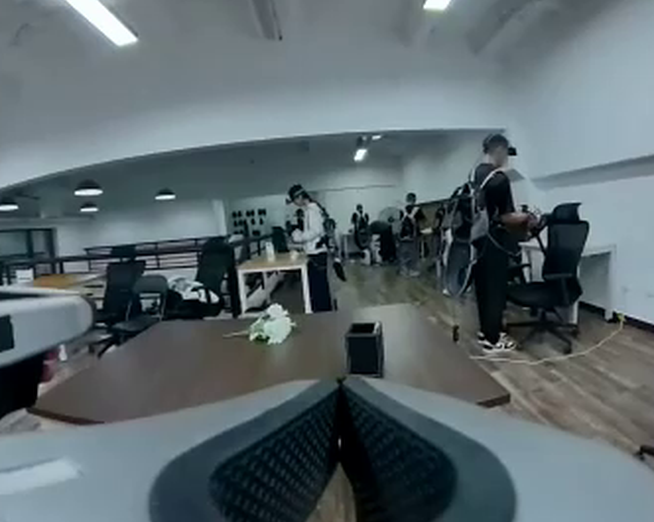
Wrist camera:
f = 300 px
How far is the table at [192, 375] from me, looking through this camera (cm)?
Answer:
83.9
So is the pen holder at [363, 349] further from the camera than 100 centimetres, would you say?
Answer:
no
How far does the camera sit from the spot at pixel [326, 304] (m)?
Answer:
3.344
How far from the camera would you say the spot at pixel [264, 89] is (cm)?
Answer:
297.6
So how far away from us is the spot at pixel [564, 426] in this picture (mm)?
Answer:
1216
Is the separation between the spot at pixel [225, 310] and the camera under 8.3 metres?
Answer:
yes
